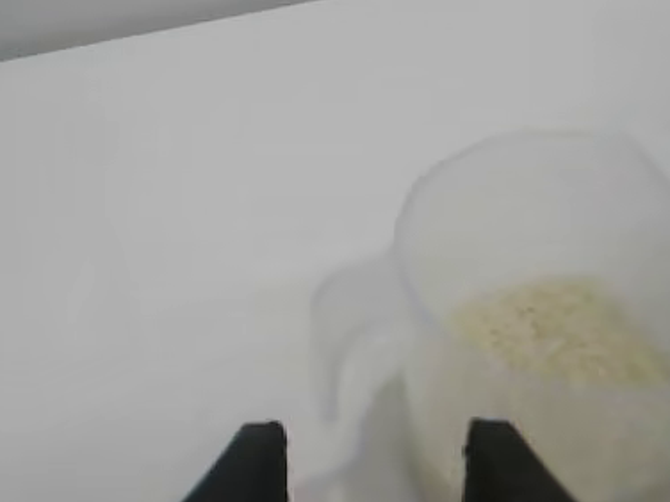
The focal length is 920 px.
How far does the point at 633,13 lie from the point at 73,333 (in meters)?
0.264

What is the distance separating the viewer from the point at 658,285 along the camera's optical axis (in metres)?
0.268

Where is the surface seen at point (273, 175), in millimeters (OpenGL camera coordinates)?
(-21, 25, -312)

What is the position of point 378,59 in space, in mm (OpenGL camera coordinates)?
(17, 75, -364)

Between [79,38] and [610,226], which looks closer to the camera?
[610,226]

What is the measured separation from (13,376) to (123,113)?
12.3cm

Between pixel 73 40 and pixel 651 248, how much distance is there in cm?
24.6

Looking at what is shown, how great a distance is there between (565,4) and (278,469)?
0.332 meters

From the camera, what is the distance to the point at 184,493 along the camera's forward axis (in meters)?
0.222

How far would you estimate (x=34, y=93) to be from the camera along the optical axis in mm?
351

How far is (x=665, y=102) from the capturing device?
33.8 centimetres

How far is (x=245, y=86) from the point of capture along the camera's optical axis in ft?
1.155

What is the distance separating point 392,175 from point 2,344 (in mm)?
133

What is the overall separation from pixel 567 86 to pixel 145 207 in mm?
163

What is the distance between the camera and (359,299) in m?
0.268

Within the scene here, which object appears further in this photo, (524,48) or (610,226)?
(524,48)

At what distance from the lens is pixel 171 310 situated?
0.267m

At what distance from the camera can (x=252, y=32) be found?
381 millimetres

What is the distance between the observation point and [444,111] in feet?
1.107

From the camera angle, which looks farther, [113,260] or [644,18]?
[644,18]

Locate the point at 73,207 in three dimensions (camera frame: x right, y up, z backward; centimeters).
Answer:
(-8.4, 1.4, -30.2)
